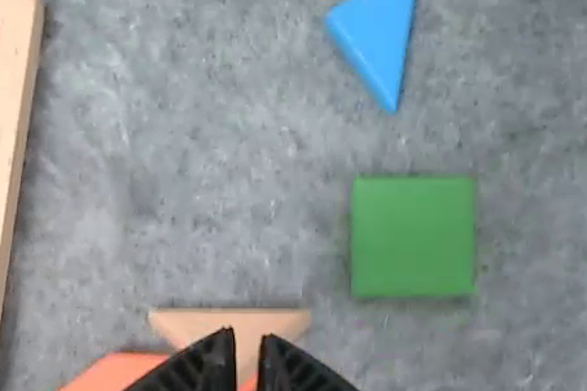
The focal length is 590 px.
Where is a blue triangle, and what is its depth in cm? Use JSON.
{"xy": [379, 22], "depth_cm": 17.0}
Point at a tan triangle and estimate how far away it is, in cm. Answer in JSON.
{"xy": [196, 324], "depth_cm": 17.5}
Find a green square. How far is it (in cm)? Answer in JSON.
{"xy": [414, 236], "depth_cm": 17.2}
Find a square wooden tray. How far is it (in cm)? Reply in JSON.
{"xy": [8, 205], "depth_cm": 16.5}
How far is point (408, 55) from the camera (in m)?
0.179
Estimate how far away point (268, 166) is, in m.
0.177
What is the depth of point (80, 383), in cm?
16.6
